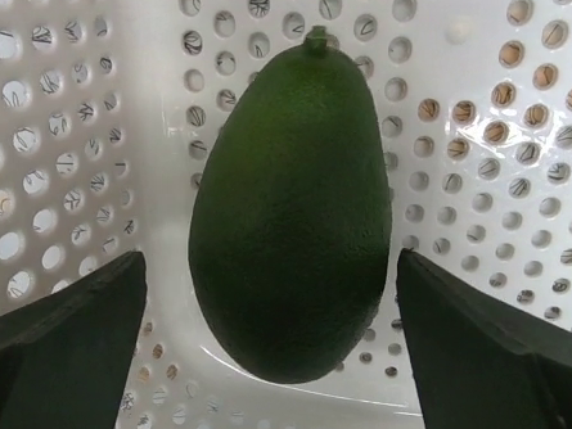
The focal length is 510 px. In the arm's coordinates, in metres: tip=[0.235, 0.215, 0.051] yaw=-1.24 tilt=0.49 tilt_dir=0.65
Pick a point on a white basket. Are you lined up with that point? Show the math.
White basket: pixel (510, 17)
Spot straight below the gripper: (270, 264)
Error right in the image ≈ 0.064 m
Error up in the image ≈ 0.068 m
Image right, in the arm's axes = (cos(yaw), sin(yaw)) = (cos(-1.24), sin(-1.24)) = (0.325, -0.946)
Image up, in the arm's axes = (-sin(yaw), cos(yaw)) = (0.946, 0.325)
Move = error right × image right + error up × image up = 0.064 × (0.325, -0.946) + 0.068 × (0.946, 0.325) = (0.085, -0.038) m
Goal = tip + move = (0.235, 0.215) + (0.085, -0.038) = (0.320, 0.177) m
Length of the move = √(0.085² + (-0.038)²) = 0.093 m
Lined up (within 0.02 m)? 0.093 ≥ 0.02, so no
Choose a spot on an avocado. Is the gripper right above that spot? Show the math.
Avocado: pixel (291, 226)
Spot straight below the gripper: (270, 264)
Error right in the image ≈ 0.008 m
Error up in the image ≈ 0.021 m
Image right, in the arm's axes = (cos(yaw), sin(yaw)) = (cos(-1.24), sin(-1.24)) = (0.325, -0.946)
Image up, in the arm's axes = (-sin(yaw), cos(yaw)) = (0.946, 0.325)
Move = error right × image right + error up × image up = 0.008 × (0.325, -0.946) + 0.021 × (0.946, 0.325) = (0.022, -0.001) m
Goal = tip + move = (0.235, 0.215) + (0.022, -0.001) = (0.257, 0.214) m
Length of the move = √(0.022² + (-0.001)²) = 0.022 m
Lined up (within 0.02 m)? 0.022 ≥ 0.02, so no
